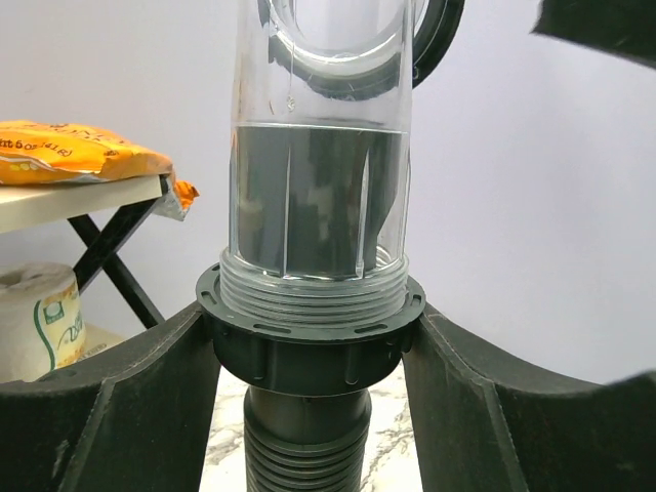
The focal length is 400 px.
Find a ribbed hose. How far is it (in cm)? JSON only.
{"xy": [303, 443], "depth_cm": 11.7}
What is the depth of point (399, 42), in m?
0.093
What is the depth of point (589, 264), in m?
0.704
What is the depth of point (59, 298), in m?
0.401
